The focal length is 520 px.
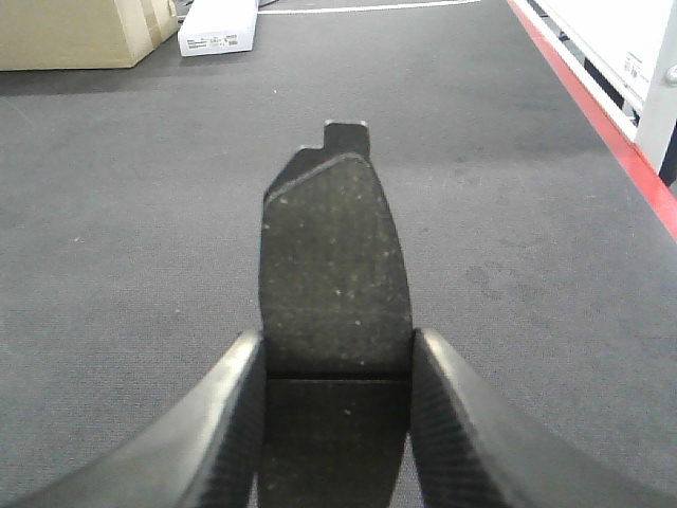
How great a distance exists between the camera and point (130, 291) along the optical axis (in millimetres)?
495

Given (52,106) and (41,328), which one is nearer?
(41,328)

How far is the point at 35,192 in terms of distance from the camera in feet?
2.15

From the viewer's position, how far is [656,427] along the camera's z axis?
351 millimetres

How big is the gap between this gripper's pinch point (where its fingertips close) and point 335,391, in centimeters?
0.6

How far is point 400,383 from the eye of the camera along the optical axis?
4.79 inches

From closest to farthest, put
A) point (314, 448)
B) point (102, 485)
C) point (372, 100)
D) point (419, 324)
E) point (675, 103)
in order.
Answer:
point (102, 485) < point (314, 448) < point (419, 324) < point (675, 103) < point (372, 100)

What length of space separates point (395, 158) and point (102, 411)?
17.02 inches

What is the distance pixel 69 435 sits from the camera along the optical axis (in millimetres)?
377

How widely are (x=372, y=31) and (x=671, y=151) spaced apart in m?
0.65

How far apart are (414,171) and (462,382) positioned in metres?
0.56

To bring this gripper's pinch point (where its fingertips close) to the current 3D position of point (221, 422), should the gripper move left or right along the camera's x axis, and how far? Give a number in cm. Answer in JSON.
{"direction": "left", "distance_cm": 1.8}

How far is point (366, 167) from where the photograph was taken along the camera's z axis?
0.12m

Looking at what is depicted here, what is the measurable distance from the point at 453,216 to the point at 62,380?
391 millimetres

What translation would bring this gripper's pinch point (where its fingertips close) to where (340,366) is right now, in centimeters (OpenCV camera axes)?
(0.0, 0.0, 0.0)

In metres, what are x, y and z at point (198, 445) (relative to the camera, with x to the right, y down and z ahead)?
(-0.019, 0.029, 0.073)

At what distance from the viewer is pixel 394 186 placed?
0.61 m

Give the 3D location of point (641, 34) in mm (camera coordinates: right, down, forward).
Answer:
(384, -257, 667)

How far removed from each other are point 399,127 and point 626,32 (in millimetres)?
328

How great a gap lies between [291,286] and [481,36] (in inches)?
39.88

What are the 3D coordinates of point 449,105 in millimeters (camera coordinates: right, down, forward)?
(164, -195, 776)

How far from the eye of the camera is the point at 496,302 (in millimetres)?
450

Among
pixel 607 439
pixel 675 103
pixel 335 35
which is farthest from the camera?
pixel 335 35

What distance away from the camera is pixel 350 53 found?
0.99 m

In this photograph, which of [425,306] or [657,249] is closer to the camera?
[425,306]

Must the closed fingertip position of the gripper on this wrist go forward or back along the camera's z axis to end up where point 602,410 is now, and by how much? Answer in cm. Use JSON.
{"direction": "forward", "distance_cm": 24.3}

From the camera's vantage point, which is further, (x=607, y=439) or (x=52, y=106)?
(x=52, y=106)
